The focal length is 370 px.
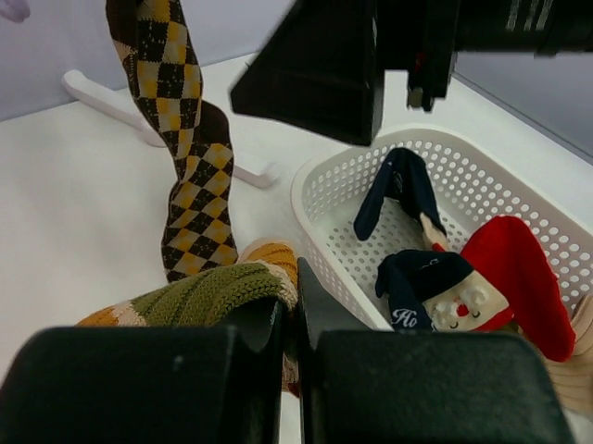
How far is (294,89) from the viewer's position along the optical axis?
15.1 centimetres

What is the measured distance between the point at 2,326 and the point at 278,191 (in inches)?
12.12

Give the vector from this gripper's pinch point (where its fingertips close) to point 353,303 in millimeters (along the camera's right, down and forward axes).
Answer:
(48, 45, 139)

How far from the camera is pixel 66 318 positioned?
33.7cm

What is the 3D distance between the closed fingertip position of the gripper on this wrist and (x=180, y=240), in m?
0.223

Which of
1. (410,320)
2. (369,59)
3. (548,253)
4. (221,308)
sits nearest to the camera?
(221,308)

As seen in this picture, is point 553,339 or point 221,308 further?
point 553,339

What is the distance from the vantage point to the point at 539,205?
0.365 m

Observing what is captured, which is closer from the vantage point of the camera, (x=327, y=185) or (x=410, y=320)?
(x=410, y=320)

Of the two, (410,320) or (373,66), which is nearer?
(373,66)

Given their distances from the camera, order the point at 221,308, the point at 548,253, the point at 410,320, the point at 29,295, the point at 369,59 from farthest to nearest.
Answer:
the point at 548,253 > the point at 29,295 > the point at 410,320 > the point at 369,59 > the point at 221,308

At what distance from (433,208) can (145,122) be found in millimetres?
378

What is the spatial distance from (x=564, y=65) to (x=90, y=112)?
764 mm

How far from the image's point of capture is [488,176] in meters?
0.400

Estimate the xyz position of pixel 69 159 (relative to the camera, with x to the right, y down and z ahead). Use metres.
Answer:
(-0.293, -0.083, 0.462)

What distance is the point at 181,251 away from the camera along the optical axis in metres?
0.351

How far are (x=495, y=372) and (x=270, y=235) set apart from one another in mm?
385

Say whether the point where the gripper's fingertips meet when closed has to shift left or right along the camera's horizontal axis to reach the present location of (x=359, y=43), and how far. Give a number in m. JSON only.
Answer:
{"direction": "right", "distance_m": 0.026}

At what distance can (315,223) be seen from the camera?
414mm

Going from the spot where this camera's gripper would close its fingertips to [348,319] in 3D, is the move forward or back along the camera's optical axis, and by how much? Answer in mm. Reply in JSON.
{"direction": "back", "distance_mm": 66}

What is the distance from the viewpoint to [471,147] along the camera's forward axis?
1.331ft

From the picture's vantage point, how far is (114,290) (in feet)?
1.175

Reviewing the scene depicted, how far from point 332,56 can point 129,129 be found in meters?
0.452

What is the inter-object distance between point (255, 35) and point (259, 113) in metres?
0.593

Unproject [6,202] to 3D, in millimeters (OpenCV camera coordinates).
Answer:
(-335, -25, 413)

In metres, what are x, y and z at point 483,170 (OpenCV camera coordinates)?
(0.207, -0.059, 0.403)

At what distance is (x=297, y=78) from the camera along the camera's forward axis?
0.486ft
